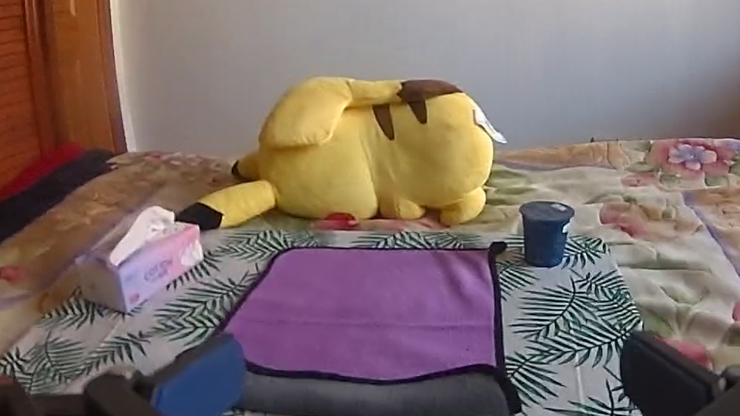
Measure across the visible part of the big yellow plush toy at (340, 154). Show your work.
Physical size ≈ 21.1 cm
Opposite edges: (339, 77), (341, 212)
Size in the image = √((341 - 339)² + (212 - 77)²) = 135 px
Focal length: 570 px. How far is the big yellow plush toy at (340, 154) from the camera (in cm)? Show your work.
Depth = focal length · physical size / size in the image = 570 · 21.1 / 135 = 89.1 cm
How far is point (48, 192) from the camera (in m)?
0.864
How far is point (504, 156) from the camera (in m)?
1.117
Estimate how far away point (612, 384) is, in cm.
45.5
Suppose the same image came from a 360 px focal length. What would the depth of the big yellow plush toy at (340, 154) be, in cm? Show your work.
Depth = focal length · physical size / size in the image = 360 · 21.1 / 135 = 56.3 cm
